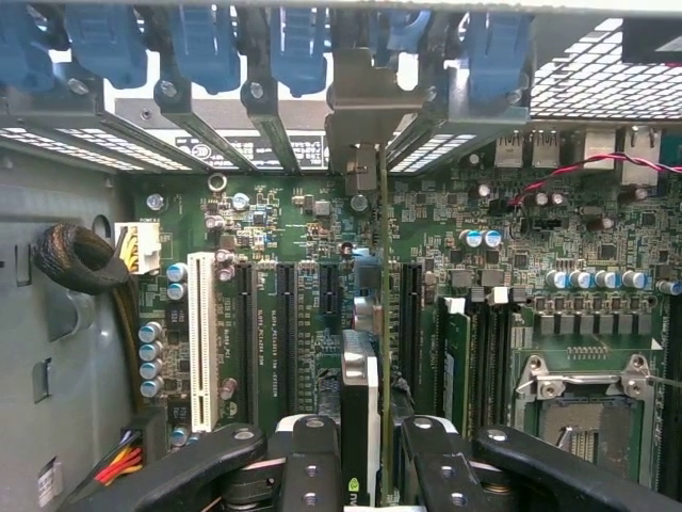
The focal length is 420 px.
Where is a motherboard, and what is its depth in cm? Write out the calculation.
Location: (526, 309)
Edges: (158, 274), (669, 316)
Size in pixels = √((669 - 158)² + (316 - 274)²) = 513 px
True size ≈ 26.5 cm
Distance = focal length · true size / size in pixels = 420 · 26.5 / 513 = 21.7 cm
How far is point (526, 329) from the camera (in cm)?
21.7
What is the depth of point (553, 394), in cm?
21.5
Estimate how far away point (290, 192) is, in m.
0.208
